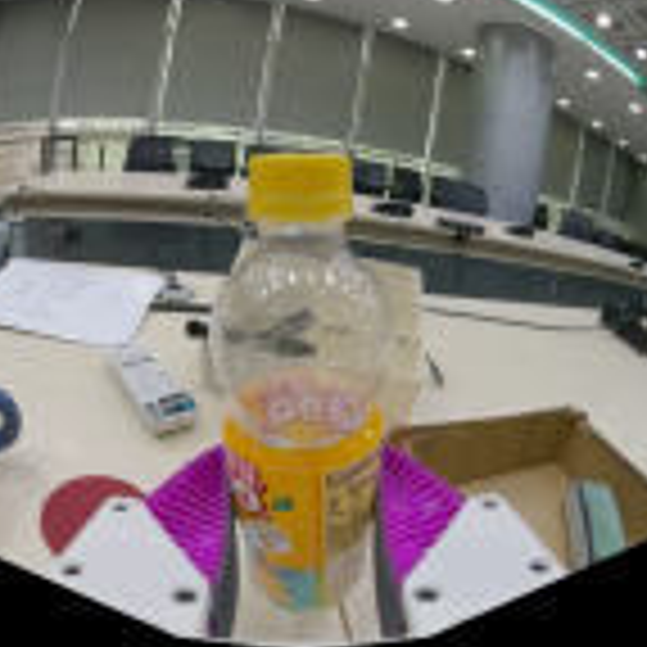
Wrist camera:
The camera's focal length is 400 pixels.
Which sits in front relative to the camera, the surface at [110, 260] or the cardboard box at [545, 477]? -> cardboard box at [545, 477]
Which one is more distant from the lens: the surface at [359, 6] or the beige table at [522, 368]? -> surface at [359, 6]
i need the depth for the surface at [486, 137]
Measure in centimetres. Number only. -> 373
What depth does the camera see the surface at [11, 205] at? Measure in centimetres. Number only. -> 133
